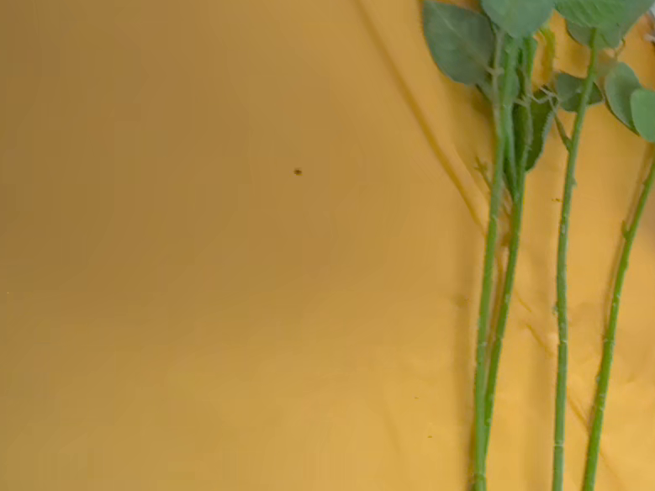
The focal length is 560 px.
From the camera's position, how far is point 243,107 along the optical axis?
276 millimetres

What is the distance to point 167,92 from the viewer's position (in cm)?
26.6

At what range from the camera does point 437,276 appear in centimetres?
28.6

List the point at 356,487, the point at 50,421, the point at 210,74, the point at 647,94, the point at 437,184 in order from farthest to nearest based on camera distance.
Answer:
the point at 647,94, the point at 437,184, the point at 210,74, the point at 356,487, the point at 50,421

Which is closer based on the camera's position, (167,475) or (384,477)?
(167,475)

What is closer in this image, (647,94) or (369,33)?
(369,33)

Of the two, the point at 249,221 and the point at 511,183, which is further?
the point at 511,183

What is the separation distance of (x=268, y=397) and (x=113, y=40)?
0.473 feet

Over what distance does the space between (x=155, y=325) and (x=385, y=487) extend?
0.11 m

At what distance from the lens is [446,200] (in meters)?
0.30

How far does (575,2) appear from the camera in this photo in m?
0.29

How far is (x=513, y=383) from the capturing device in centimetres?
28.5

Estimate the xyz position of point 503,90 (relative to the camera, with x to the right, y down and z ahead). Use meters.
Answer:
(0.094, -0.078, 0.298)

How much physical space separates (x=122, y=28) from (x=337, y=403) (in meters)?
0.17

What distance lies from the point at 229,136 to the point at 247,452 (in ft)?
0.41

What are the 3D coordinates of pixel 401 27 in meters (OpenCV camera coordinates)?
(0.042, -0.109, 0.317)

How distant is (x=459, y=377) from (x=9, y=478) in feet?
0.57

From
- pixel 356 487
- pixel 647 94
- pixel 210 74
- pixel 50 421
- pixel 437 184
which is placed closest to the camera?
pixel 50 421

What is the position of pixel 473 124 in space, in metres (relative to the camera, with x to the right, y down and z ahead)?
(0.083, -0.064, 0.319)

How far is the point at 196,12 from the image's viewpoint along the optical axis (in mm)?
280

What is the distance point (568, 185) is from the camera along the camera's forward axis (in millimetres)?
310

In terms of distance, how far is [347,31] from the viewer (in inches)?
11.96

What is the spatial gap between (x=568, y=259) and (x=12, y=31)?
26.9 centimetres
